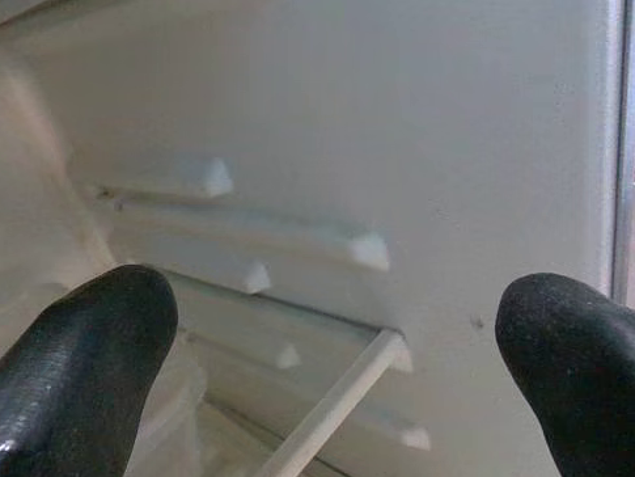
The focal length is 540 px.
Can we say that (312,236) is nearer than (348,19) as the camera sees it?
No

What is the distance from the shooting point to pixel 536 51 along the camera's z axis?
135 mm

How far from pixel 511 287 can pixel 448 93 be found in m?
0.076

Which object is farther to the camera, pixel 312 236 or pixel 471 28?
pixel 312 236

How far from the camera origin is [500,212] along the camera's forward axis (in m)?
0.168

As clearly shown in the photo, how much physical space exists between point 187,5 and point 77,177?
200 millimetres

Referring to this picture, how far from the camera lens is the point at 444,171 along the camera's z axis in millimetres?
170

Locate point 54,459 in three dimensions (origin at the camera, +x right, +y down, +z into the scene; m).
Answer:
(-0.029, 0.025, 0.057)

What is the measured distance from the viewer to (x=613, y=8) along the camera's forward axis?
12.1cm

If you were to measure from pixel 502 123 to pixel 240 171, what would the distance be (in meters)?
0.120

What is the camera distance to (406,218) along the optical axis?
0.192 meters

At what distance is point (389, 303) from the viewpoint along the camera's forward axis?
0.746ft

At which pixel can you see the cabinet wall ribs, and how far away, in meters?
(368, 250), 0.215 meters

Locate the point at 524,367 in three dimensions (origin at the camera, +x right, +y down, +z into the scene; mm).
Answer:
(35, 22, 90)

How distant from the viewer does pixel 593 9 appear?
0.123m

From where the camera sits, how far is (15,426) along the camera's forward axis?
2.16 inches

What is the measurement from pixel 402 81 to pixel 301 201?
0.246 ft
